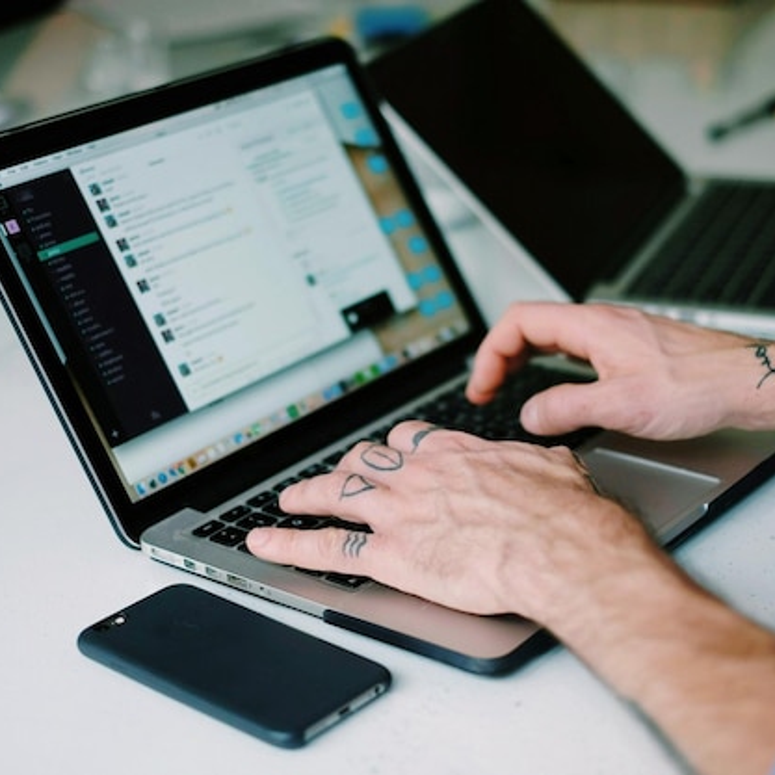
Would you say the laptop keyboard located at (432, 411) or the black pen is farther from the camera? -> The black pen.
What is the true length of the black smartphone, not its size in pixels (centimeters)? Say it as you would aloud. -> Thirteen centimetres.
Looking at this photo, what's the depth of the laptop located at (266, 329) (centimeters)? Say it as you would aloud. -> One hundred three centimetres.
